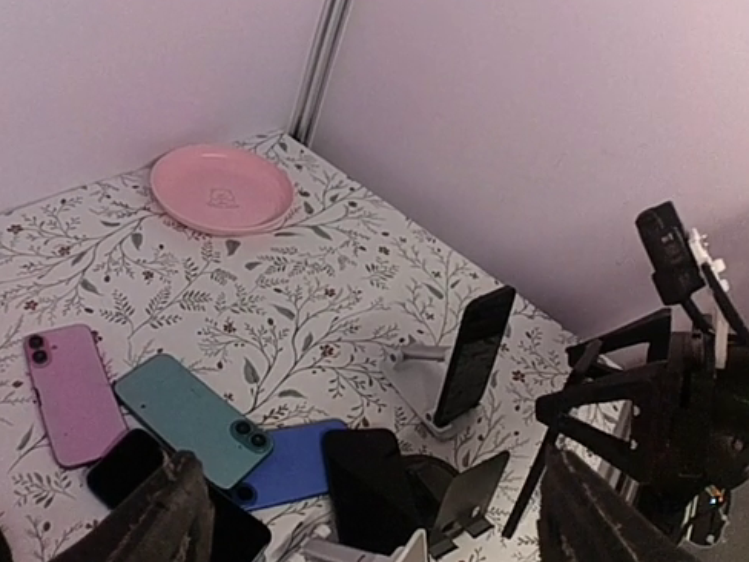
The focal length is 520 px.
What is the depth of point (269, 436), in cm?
42.0
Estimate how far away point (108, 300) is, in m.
0.499
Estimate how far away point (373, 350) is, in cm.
56.5
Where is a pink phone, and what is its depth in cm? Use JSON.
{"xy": [79, 407], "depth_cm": 38.4}
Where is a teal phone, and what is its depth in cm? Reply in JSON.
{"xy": [181, 410], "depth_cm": 41.6}
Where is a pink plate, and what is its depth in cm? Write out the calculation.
Position in the image: (221, 191)
Endpoints: (153, 170), (287, 209)
Span in the image = sqrt((287 - 153)^2 + (209 - 170)^2) = 140 px
Physical span: about 19.2 cm
Depth = focal length * physical span / span in the image = 520 * 19.2 / 140 = 71.3 cm
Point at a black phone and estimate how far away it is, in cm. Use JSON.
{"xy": [488, 314], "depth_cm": 45.2}
